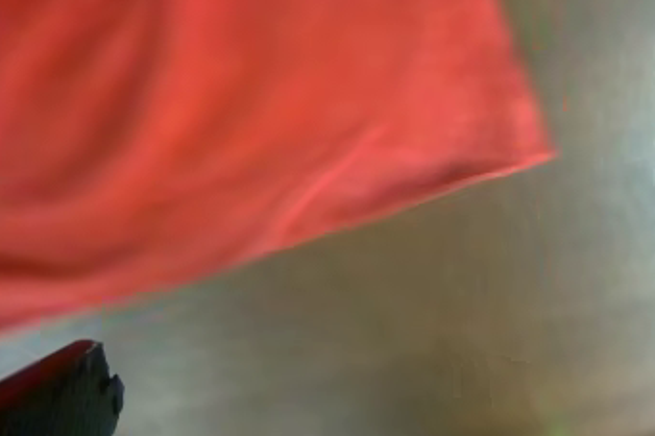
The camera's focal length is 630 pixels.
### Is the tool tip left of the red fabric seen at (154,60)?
no

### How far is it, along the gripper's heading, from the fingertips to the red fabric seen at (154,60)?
approximately 6 inches

